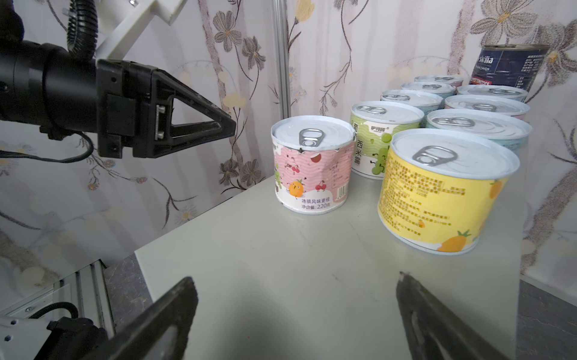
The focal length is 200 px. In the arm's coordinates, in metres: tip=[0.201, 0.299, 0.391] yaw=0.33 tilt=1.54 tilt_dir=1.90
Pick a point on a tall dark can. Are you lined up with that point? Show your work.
Tall dark can: at (508, 64)
Spot straight below the gripper: (298, 330)
Offset right in the picture ~ 0.300 m
Offset up in the picture ~ 0.253 m
Picture right, in the arm's axes = (cos(yaw), sin(yaw)) = (cos(0.33), sin(0.33)) = (0.946, 0.324)
Picture up, in the arm's axes = (-sin(yaw), cos(yaw)) = (-0.324, 0.946)
Move = offset right * picture right + offset up * picture up = 0.300 * (0.946, 0.324) + 0.253 * (-0.324, 0.946) = (0.202, 0.337) m
Target = tip + move = (0.201, 0.299) + (0.202, 0.337) = (0.403, 0.636) m
Distance to move = sqrt(0.202**2 + 0.337**2) = 0.393 m
Lined up (within 0.02 m)? 0.393 >= 0.02, so no
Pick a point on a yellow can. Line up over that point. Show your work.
Yellow can: at (447, 170)
Spot straight below the gripper: (298, 330)
Offset right in the picture ~ 0.096 m
Offset up in the picture ~ 0.051 m
Picture right, in the arm's axes = (cos(yaw), sin(yaw)) = (cos(0.33), sin(0.33)) = (0.946, 0.324)
Picture up, in the arm's axes = (-sin(yaw), cos(yaw)) = (-0.324, 0.946)
Move = offset right * picture right + offset up * picture up = 0.096 * (0.946, 0.324) + 0.051 * (-0.324, 0.946) = (0.074, 0.079) m
Target = tip + move = (0.201, 0.299) + (0.074, 0.079) = (0.275, 0.378) m
Distance to move = sqrt(0.074**2 + 0.079**2) = 0.108 m
Lined up before moving (within 0.02 m)? 0.108 >= 0.02, so no
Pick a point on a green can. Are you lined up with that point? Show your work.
Green can: at (379, 119)
Spot straight below the gripper: (298, 330)
Offset right in the picture ~ 0.086 m
Offset up in the picture ~ 0.140 m
Picture right, in the arm's axes = (cos(yaw), sin(yaw)) = (cos(0.33), sin(0.33)) = (0.946, 0.324)
Picture up, in the arm's axes = (-sin(yaw), cos(yaw)) = (-0.324, 0.946)
Move = offset right * picture right + offset up * picture up = 0.086 * (0.946, 0.324) + 0.140 * (-0.324, 0.946) = (0.036, 0.160) m
Target = tip + move = (0.201, 0.299) + (0.036, 0.160) = (0.237, 0.459) m
Distance to move = sqrt(0.036**2 + 0.160**2) = 0.164 m
Lined up (within 0.02 m)? 0.164 >= 0.02, so no
